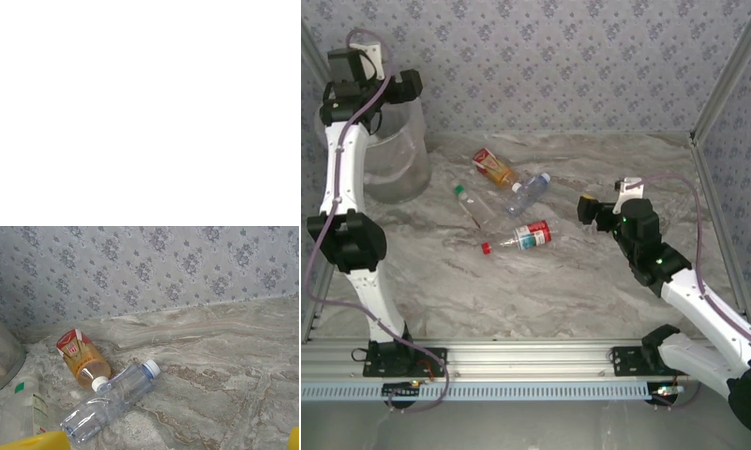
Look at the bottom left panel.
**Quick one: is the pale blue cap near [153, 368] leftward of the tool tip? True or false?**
true

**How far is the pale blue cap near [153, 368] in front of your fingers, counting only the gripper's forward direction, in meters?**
0.278 m

